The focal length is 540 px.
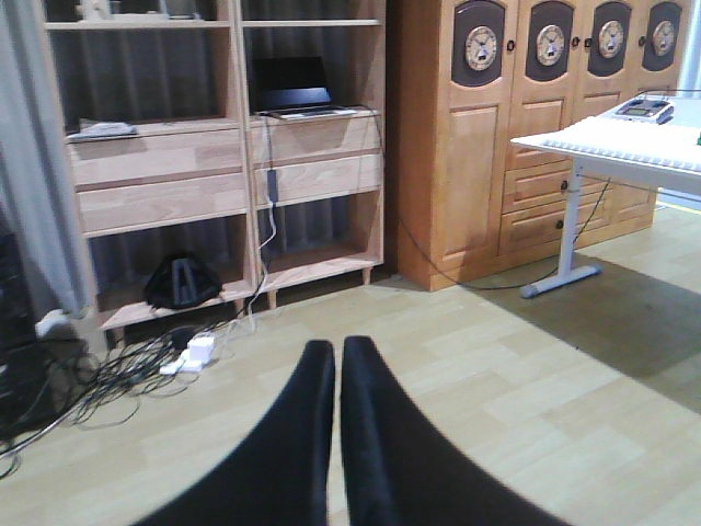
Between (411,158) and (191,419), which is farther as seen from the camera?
(411,158)

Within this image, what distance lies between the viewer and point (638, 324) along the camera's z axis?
2027 millimetres

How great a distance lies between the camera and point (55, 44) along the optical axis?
6.185ft

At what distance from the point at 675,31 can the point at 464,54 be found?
1326mm

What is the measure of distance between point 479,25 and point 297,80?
2.361 feet

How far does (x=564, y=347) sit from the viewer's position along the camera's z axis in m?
1.888

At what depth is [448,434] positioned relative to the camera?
1493mm

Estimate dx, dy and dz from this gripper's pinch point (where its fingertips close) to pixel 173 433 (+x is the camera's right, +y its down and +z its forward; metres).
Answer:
(-0.464, 0.512, 1.411)

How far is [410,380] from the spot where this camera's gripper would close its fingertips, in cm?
168.2

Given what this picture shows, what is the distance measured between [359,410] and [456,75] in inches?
83.32

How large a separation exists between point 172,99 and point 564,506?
6.073 ft

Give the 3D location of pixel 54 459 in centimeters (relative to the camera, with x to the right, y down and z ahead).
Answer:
(-75.4, 58.1, 144.7)

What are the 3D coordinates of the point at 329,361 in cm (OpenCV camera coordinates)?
(-0.2, 2.3, 10.5)

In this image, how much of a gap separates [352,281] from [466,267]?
512 millimetres

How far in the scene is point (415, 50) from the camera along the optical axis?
209.0 centimetres

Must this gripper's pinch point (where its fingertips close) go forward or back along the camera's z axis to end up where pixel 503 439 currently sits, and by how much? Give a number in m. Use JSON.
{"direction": "forward", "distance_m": 1.346}

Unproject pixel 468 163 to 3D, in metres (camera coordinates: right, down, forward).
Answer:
(0.529, -0.313, 2.227)

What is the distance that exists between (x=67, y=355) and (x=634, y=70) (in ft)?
8.911

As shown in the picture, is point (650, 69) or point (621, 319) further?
point (650, 69)

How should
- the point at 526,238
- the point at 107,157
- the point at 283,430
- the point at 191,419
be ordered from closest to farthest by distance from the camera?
the point at 283,430 < the point at 191,419 < the point at 107,157 < the point at 526,238

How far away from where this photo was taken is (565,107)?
7.942 ft

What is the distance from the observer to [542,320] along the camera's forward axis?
2075mm

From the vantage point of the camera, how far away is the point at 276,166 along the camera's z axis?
6.589 ft

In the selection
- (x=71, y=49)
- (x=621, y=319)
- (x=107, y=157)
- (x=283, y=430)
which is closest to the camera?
(x=283, y=430)

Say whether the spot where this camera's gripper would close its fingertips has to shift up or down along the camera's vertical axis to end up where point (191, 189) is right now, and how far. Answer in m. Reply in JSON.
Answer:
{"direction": "up", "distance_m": 0.208}

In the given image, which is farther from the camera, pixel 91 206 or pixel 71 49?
pixel 71 49

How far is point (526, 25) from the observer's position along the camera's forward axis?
2.153 meters
